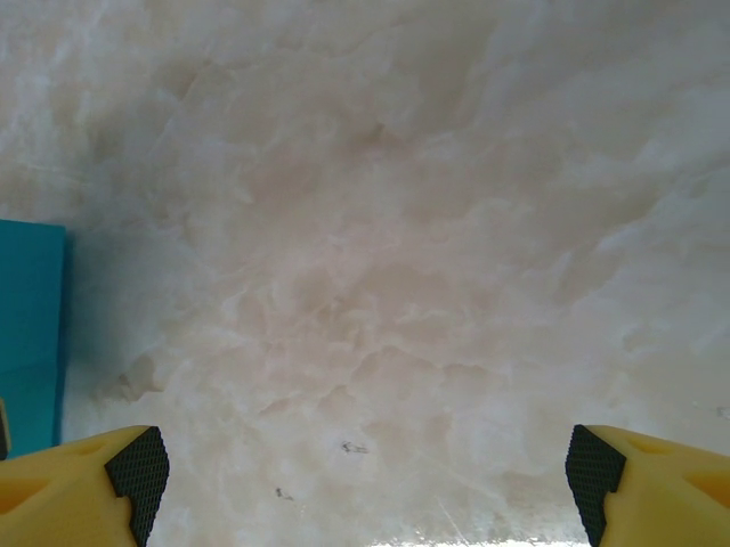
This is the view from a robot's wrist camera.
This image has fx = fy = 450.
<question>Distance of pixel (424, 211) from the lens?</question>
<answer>I'd say 0.205 m.</answer>
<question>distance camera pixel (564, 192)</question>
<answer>Its depth is about 0.179 m.</answer>
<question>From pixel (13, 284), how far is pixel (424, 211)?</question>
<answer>My estimate is 0.288 m.</answer>
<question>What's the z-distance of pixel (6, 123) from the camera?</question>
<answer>Looks like 0.380 m.</answer>
